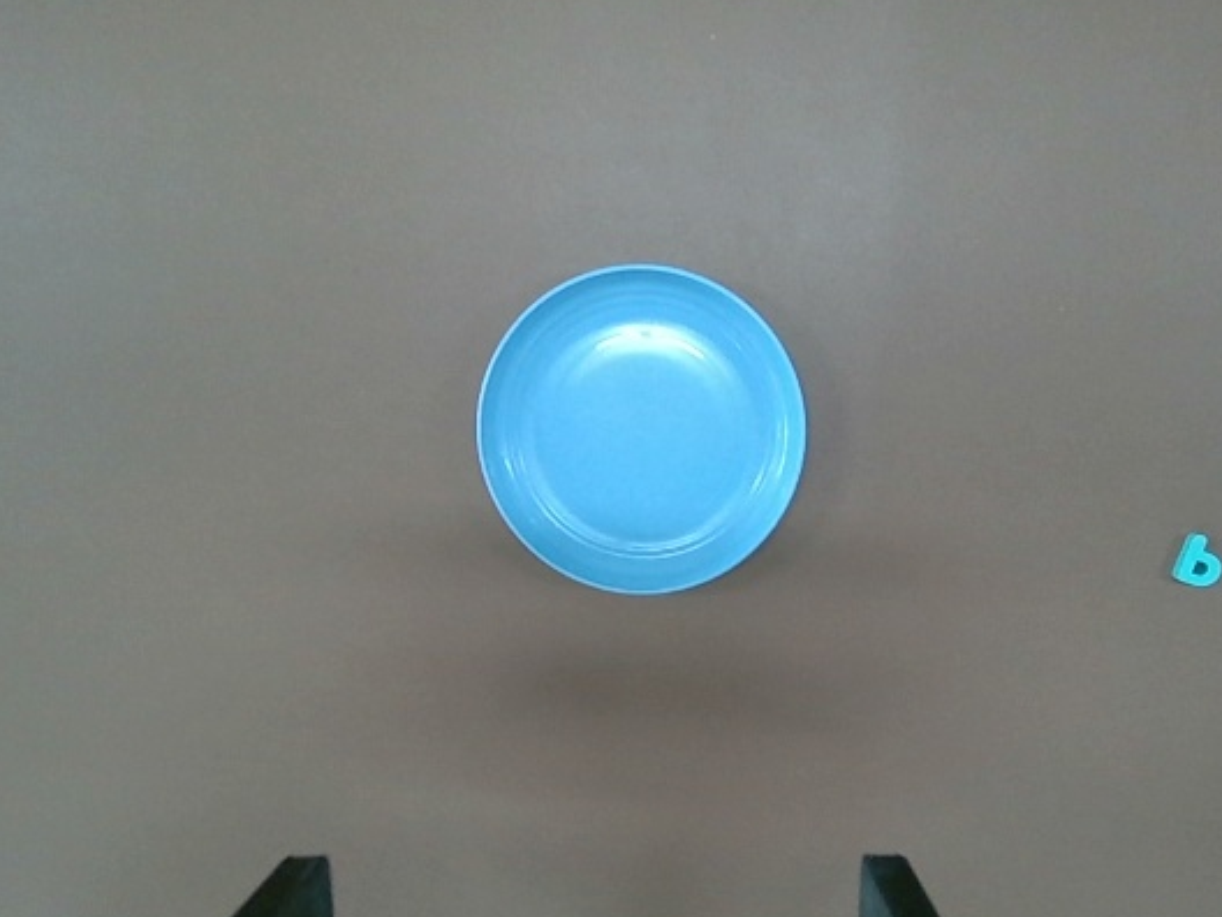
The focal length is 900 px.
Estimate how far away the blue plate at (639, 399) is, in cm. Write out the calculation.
Actual size ~ 19.6 cm
Edge pixels: (524, 313), (757, 545)
Size in pixels = sqrt((757 - 524)**2 + (545 - 313)**2) = 329 px
Distance = focal length * actual size / size in pixels = 900 * 19.6 / 329 = 53.6 cm
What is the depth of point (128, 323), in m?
0.561
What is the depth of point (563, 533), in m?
0.563
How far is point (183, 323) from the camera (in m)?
0.560
